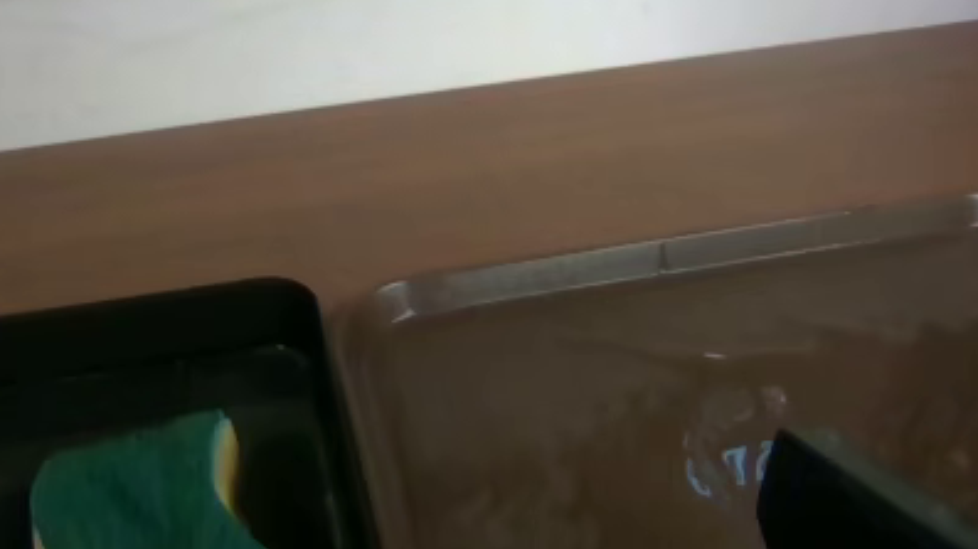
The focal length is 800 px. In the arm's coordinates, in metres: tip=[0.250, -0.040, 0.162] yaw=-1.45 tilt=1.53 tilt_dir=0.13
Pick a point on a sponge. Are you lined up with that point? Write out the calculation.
Sponge: at (139, 540)
Going straight down, the gripper lands: below the picture
Gap right in the picture ≈ -0.080 m
Gap up in the picture ≈ 0.101 m
Picture right, in the arm's axes = (cos(yaw), sin(yaw)) = (cos(-1.45), sin(-1.45)) = (0.121, -0.993)
Picture up, in the arm's axes = (-sin(yaw), cos(yaw)) = (0.993, 0.121)
Move = gap right · picture right + gap up · picture up = -0.080 · (0.121, -0.993) + 0.101 · (0.993, 0.121) = (0.091, 0.092) m
Target = tip + move = (0.250, -0.040) + (0.091, 0.092) = (0.341, 0.052) m
Distance to move = √(0.091² + 0.092²) = 0.129 m
Lined up (within 0.02 m)? 0.129 ≥ 0.02, so no
